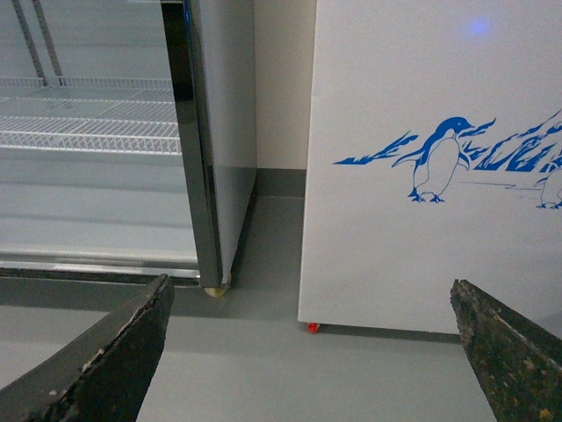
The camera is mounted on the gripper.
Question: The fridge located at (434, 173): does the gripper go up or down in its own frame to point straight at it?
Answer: down

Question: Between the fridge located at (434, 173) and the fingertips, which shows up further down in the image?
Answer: the fingertips

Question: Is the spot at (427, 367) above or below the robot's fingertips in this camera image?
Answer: below

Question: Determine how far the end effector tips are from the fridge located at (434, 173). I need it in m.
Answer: 0.42

